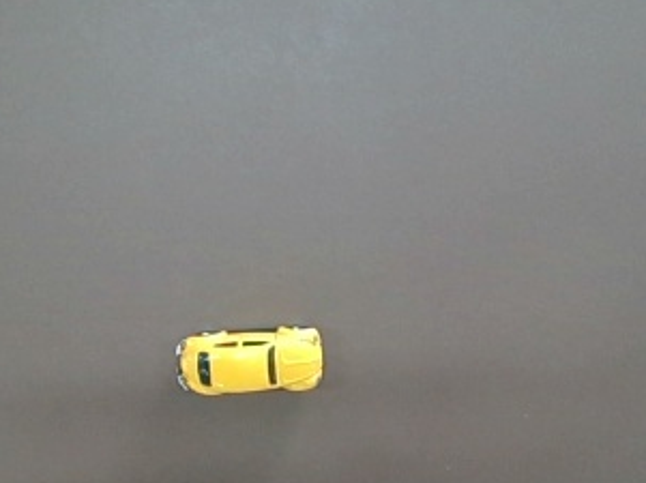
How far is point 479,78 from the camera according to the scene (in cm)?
62.0

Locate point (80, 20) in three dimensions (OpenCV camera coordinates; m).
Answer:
(-0.172, -0.155, 0.601)

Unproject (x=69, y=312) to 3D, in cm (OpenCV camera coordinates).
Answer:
(-19.2, 5.4, 62.1)

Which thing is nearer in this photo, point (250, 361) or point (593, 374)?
point (250, 361)

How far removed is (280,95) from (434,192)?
133 mm

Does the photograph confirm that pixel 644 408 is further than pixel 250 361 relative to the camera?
Yes

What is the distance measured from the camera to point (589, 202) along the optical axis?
0.633 metres

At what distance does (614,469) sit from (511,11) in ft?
1.171

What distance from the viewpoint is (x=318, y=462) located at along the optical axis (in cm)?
64.2

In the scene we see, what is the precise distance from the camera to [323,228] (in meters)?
0.625

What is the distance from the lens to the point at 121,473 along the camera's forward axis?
634mm

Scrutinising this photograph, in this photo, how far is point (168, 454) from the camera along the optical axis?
0.635m

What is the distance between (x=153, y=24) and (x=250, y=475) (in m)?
0.345

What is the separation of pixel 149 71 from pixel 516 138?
0.269 metres

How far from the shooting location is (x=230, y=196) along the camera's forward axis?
619mm

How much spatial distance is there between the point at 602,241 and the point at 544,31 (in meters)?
0.158

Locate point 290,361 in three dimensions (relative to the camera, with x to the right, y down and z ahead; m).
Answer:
(-0.024, 0.088, 0.601)

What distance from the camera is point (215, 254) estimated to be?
0.622m

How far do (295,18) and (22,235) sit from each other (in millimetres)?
253

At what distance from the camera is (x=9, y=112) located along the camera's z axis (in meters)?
0.604

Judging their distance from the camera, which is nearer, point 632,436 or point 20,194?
point 20,194
